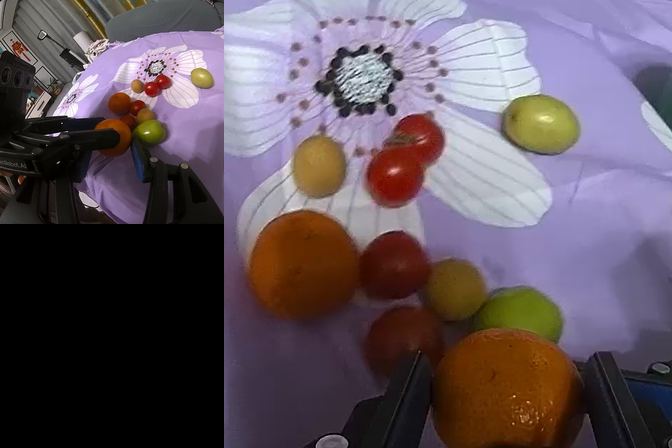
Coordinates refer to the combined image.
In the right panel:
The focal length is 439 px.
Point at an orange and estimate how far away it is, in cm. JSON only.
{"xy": [507, 397], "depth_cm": 10.6}
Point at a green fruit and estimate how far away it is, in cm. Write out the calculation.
Location: (522, 315)
Endpoints: (482, 307), (562, 318)
Apparent size = √((562 - 482)² + (318 - 307)²) = 81 px
Physical size ≈ 3.2 cm
Depth = focal length × physical size / apparent size = 439 × 3.2 / 81 = 17.3 cm
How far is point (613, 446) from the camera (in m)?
0.09
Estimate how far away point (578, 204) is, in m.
0.25
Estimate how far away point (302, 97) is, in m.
0.20
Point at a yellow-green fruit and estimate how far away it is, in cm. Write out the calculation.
Location: (541, 124)
Endpoints: (502, 124), (579, 124)
Apparent size = 579 - 502 = 77 px
Physical size ≈ 4.6 cm
Depth = focal length × physical size / apparent size = 439 × 4.6 / 77 = 26.2 cm
